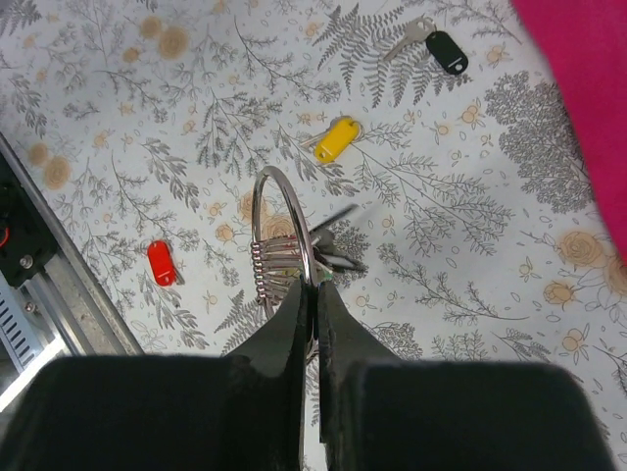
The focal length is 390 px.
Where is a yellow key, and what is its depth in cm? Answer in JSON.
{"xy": [345, 131], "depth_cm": 35.7}
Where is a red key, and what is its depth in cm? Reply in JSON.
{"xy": [164, 272], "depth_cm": 38.3}
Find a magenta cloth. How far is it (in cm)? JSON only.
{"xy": [580, 34], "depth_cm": 30.0}
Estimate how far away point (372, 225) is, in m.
0.343
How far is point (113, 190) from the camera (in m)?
0.420
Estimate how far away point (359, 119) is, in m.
0.361
